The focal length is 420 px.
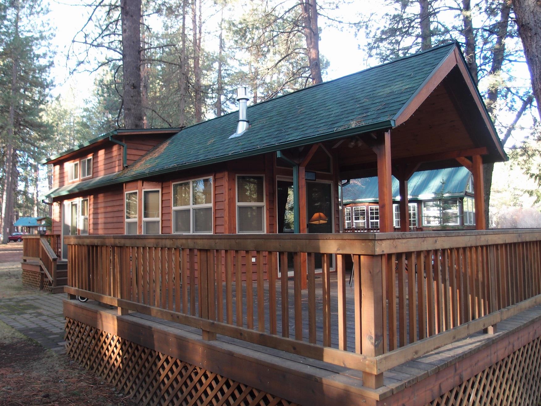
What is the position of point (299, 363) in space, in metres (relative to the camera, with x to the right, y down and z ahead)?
(0.20, 1.11, 2.86)

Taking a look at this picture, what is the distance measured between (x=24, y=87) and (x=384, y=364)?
32.8 meters

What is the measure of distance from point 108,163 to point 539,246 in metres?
10.7

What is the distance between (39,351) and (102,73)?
27.7m

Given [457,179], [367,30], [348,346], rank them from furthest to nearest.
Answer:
1. [457,179]
2. [367,30]
3. [348,346]

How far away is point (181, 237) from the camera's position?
145 inches

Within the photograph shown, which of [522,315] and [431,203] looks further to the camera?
[431,203]

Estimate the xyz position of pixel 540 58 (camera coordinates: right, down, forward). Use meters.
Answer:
(4.05, -2.16, 6.25)

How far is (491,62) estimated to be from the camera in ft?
46.6

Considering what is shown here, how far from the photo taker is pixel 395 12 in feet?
53.1

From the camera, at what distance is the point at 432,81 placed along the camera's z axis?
5.88 meters

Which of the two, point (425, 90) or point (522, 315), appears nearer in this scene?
point (522, 315)

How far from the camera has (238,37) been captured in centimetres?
1730

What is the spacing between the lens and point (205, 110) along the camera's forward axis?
84.1ft

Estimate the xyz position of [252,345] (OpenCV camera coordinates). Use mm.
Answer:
(-142, 1150, 3353)

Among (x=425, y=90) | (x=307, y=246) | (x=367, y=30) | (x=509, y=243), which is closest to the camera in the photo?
(x=307, y=246)

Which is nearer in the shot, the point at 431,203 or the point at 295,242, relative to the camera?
the point at 295,242

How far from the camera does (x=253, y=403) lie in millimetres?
3023

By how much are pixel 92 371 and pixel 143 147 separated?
7982 mm

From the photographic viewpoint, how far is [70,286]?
564 cm

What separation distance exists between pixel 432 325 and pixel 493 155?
6.17 m

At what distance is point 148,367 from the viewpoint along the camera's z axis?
409 centimetres

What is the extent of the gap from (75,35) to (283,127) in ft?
34.1
